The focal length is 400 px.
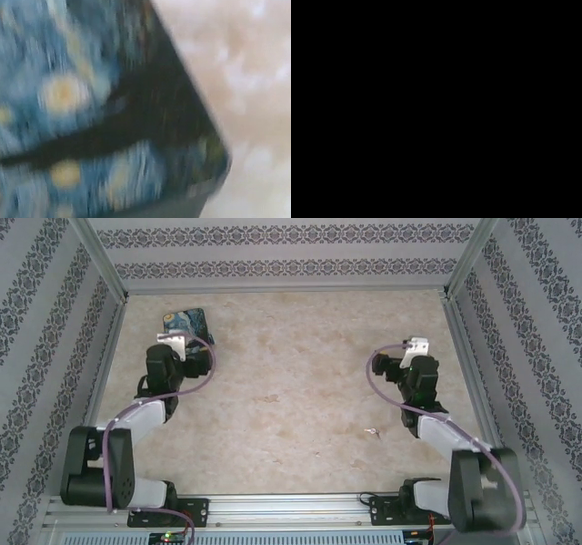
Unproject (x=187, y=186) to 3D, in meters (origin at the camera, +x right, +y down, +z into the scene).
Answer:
(0.017, 0.030, 0.161)

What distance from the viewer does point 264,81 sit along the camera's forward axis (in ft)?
0.949

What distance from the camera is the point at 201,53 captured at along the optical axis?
0.301 meters

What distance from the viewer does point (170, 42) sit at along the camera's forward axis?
20.3 cm

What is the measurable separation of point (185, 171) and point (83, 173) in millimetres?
41

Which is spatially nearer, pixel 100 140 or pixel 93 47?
pixel 100 140

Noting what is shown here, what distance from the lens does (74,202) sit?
0.505ft

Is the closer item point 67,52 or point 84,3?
point 67,52

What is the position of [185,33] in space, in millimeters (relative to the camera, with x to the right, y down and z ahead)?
(32, -60, 312)

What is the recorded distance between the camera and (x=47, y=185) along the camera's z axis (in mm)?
157

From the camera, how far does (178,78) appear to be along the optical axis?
19.0cm

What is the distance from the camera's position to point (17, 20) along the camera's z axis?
206mm

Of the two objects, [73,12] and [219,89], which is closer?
[73,12]

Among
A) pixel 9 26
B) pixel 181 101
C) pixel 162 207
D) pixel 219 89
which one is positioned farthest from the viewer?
pixel 219 89

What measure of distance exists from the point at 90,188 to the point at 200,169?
0.045 m

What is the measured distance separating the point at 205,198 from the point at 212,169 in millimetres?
14

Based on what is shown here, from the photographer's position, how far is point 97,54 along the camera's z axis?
0.196 m

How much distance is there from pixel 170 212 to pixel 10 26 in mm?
123

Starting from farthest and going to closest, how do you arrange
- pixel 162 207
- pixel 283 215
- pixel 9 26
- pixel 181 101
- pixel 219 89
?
pixel 219 89
pixel 283 215
pixel 9 26
pixel 181 101
pixel 162 207

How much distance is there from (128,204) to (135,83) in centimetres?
5.8

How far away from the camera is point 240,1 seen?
0.338 meters

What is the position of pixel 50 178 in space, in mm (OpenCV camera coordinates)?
(-38, 27, 158)
